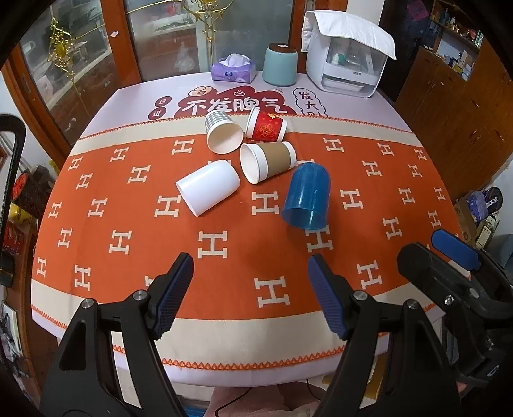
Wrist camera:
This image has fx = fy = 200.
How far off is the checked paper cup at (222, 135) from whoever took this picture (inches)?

14.5 in.

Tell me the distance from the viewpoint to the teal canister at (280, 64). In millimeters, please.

501 mm.

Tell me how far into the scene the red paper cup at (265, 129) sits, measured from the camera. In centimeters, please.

37.9 cm.

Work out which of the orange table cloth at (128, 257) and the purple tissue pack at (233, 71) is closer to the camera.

The orange table cloth.

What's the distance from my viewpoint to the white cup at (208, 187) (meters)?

0.301 m.

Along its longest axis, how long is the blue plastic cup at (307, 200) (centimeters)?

11.4 cm.

